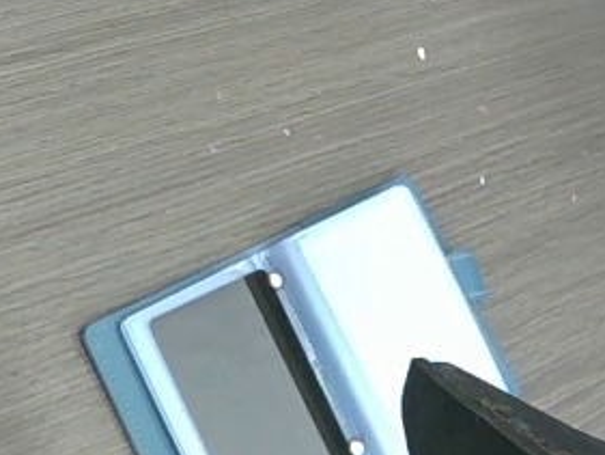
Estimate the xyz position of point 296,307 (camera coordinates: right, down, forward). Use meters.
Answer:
(-0.004, 0.031, 0.363)

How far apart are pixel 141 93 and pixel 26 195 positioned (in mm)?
63

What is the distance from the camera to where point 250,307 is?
353mm

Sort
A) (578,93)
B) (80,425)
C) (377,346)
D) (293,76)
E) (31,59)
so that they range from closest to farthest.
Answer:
(80,425)
(31,59)
(377,346)
(293,76)
(578,93)

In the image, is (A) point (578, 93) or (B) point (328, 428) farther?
(A) point (578, 93)

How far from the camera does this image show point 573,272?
43.9cm

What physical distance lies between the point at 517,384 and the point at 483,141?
0.355 ft

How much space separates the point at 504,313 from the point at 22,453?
215mm

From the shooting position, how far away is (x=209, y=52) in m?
0.38

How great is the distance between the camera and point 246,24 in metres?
0.39

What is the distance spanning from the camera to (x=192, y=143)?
368 mm

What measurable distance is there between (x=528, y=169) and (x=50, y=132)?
218 millimetres

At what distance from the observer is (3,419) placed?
310mm

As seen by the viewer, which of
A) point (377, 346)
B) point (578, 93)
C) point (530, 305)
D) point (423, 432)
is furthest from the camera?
point (578, 93)

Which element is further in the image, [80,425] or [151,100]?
[151,100]

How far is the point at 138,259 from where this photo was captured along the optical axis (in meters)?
0.35

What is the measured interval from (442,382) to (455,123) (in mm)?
304

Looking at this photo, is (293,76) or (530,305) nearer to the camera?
(293,76)

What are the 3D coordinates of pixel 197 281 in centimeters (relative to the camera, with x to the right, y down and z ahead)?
(-4.0, 2.0, 34.9)

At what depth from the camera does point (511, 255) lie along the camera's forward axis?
0.43 meters

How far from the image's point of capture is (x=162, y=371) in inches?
12.98

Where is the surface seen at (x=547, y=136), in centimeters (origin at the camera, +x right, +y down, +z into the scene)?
(10.9, -4.1, 45.1)

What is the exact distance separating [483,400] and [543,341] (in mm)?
310
